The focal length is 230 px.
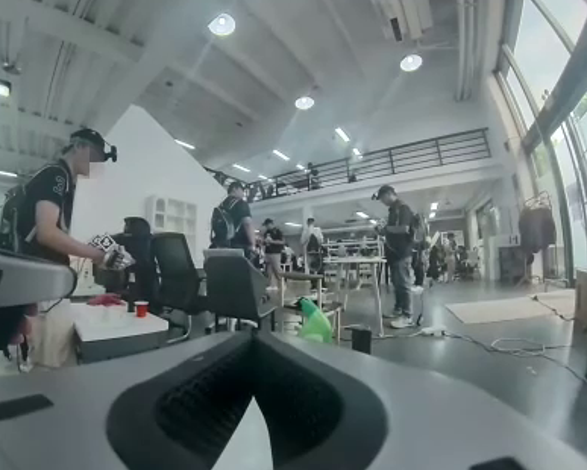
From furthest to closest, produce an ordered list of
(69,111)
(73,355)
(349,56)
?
(349,56)
(69,111)
(73,355)

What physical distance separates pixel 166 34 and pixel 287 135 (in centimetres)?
599.1

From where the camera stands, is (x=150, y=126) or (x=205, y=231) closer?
(x=150, y=126)

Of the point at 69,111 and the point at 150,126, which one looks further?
the point at 150,126

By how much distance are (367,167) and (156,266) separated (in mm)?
5662

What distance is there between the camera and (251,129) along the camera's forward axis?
24.149 ft

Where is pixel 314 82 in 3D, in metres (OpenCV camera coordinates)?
(0.710, -4.272, 5.664)

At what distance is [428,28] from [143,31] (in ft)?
16.92

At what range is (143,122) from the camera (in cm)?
325.4

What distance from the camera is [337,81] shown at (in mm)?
5523

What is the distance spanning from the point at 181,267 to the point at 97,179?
7.889 feet

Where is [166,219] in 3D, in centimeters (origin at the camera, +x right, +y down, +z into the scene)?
(-223.6, -25.6, 361.4)

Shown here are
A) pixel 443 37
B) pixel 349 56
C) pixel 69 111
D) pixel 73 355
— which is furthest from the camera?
pixel 349 56

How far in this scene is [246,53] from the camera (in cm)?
458.9

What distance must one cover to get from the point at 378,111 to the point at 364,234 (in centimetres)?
334.4

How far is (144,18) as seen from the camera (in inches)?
41.83

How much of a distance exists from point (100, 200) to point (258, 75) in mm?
5150

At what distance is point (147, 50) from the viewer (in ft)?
4.10

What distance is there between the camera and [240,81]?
5.43 metres

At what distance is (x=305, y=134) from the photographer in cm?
659.8

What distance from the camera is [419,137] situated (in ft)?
16.93

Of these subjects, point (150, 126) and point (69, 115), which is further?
point (150, 126)

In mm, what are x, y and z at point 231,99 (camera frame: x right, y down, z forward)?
(-1835, -4189, 6110)
